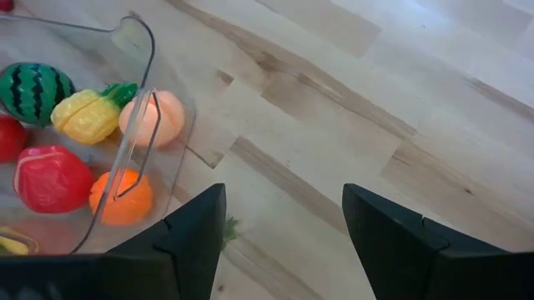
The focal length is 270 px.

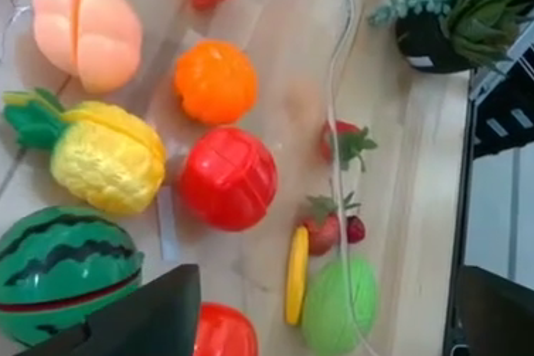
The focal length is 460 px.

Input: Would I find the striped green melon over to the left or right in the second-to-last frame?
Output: left
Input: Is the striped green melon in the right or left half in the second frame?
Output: left
